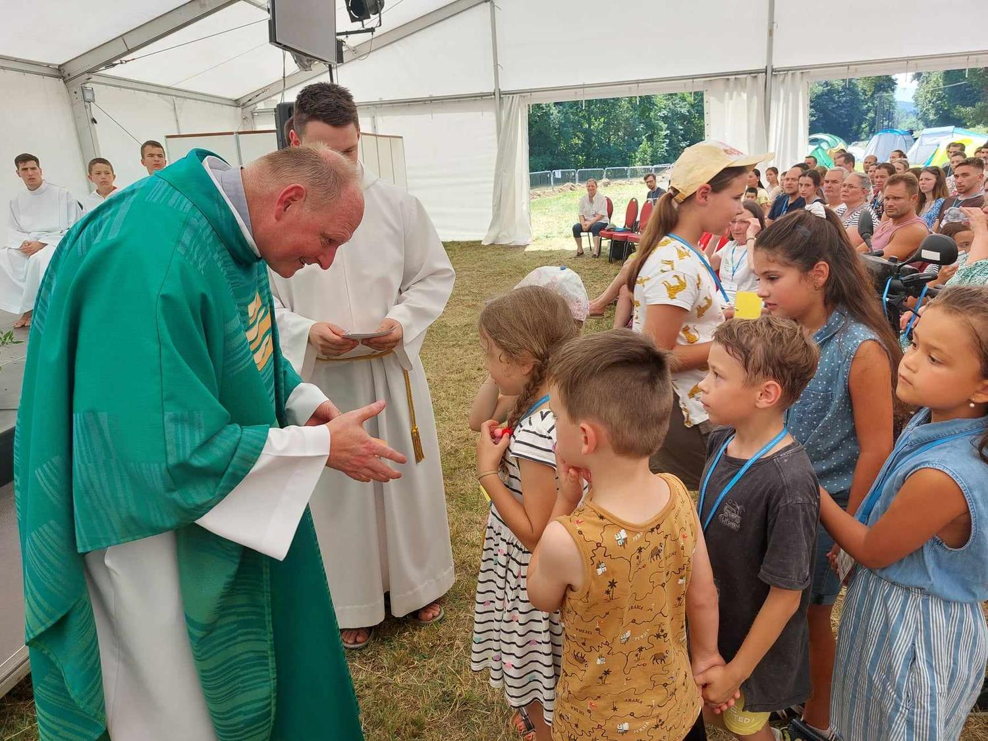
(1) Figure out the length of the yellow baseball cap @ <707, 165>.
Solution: That's around 0.27 metres.
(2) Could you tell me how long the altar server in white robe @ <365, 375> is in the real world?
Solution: Somewhere around 1.58 metres.
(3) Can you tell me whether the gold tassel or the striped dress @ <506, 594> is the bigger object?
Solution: The striped dress is physically larger.
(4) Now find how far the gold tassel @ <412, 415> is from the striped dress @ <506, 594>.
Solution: Roughly 0.74 metres.
